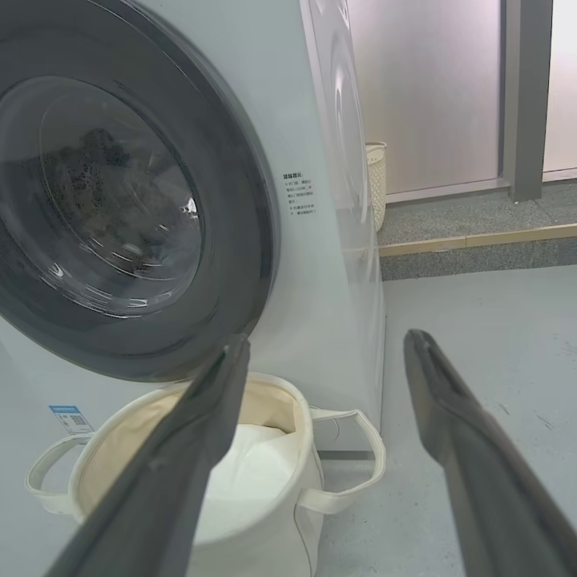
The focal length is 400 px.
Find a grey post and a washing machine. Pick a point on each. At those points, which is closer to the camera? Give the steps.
Grey post: pixel (518, 121), depth ~ 109.7 cm
Washing machine: pixel (116, 139), depth ~ 45.4 cm
Comparison: 45.4 < 109.7
Closer to the camera: washing machine
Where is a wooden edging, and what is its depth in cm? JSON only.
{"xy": [451, 241], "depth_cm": 111.3}
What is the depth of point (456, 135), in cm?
122.9
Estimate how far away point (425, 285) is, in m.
1.14
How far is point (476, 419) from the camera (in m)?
0.08
